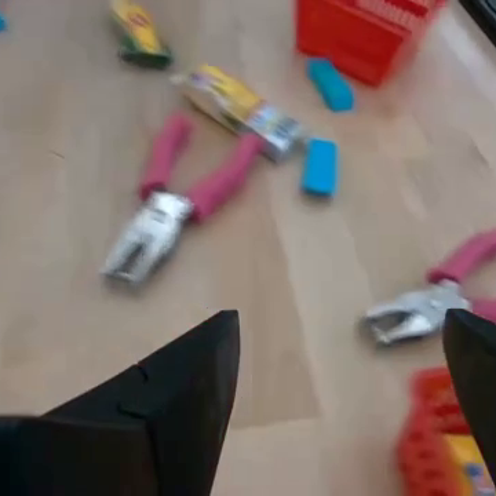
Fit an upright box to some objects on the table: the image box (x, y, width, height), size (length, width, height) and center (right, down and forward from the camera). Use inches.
pink-handled pliers: [102, 114, 161, 173], [4.7, 2.4, 0.6], [-1.4, -1.1, 10.5] in

